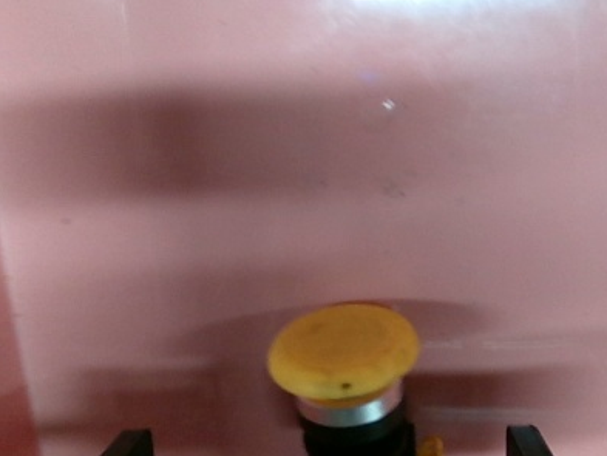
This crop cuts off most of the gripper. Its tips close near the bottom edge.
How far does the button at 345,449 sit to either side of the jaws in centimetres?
right: 0.4 cm
